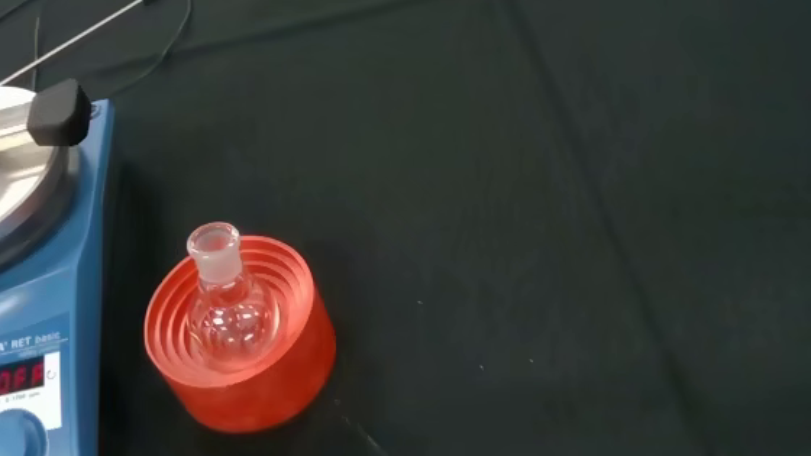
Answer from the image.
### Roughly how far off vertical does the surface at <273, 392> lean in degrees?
about 1 deg

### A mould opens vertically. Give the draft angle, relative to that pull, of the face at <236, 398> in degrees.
about 1 deg

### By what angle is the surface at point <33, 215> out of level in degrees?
about 87 deg

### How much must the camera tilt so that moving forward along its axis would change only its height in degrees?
about 40 deg

